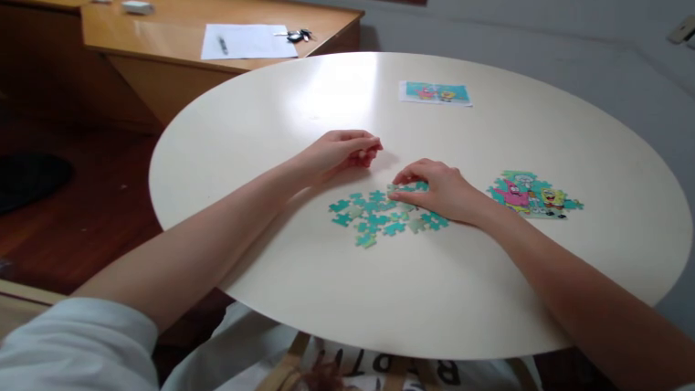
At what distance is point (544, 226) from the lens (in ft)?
1.056

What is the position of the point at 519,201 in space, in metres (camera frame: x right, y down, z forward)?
(0.219, 0.012, 0.347)

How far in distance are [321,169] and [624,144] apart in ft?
1.847

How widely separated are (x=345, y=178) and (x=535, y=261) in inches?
9.51

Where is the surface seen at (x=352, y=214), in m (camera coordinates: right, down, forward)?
(0.007, 0.028, 0.346)

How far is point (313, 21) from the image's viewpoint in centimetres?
87.9

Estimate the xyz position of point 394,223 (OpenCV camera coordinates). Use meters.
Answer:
(0.054, 0.042, 0.335)

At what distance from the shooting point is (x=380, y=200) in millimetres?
357

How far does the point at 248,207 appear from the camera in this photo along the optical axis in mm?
296

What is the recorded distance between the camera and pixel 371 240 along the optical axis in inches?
12.61

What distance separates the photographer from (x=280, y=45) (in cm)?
74.7

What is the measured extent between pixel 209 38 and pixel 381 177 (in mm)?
736

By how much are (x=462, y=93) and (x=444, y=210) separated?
400 millimetres

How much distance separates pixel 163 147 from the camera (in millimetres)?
438

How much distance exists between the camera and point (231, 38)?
0.754 meters

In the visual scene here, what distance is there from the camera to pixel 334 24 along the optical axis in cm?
86.7
